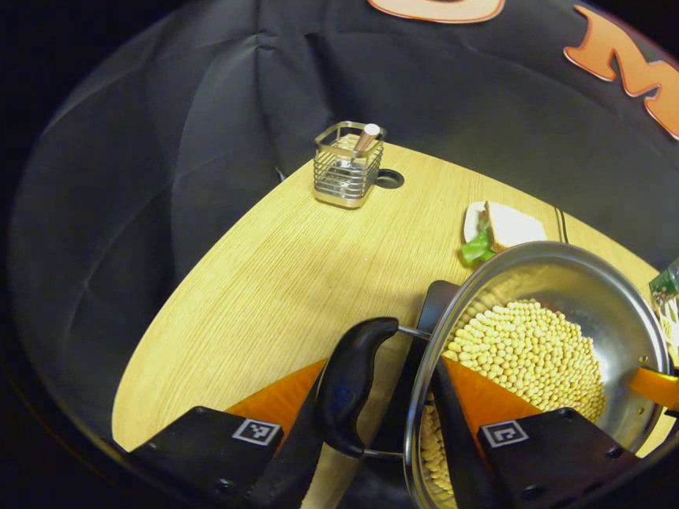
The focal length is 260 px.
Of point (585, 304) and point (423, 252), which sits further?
point (423, 252)

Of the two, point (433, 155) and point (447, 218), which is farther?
point (433, 155)

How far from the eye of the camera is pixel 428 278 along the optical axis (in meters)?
0.307

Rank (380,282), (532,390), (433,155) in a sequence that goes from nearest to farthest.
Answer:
(532,390) < (380,282) < (433,155)

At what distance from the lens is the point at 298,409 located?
0.293ft

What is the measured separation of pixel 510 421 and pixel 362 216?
0.350 meters

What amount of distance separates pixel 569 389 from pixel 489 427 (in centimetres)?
15.1

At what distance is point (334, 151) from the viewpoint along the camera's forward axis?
12.83 inches

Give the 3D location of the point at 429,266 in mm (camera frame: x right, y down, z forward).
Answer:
(120, 18, 320)

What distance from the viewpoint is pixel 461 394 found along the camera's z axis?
0.090 meters

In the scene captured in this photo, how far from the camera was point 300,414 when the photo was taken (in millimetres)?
86

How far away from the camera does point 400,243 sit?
1.136ft

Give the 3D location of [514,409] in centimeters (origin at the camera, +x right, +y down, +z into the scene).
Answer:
(7.0, 7.6, 6.8)

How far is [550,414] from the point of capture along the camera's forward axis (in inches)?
1.98

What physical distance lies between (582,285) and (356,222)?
0.306 m

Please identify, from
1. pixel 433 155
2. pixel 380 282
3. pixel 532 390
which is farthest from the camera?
pixel 433 155

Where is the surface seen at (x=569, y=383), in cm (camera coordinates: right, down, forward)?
(18.2, 12.3, 11.4)

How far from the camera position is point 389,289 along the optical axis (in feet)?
0.979

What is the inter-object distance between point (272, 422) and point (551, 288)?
0.765 ft

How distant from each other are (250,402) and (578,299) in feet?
0.889

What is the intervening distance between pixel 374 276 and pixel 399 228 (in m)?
0.103

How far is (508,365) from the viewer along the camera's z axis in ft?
0.447

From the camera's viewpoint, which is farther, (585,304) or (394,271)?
(394,271)
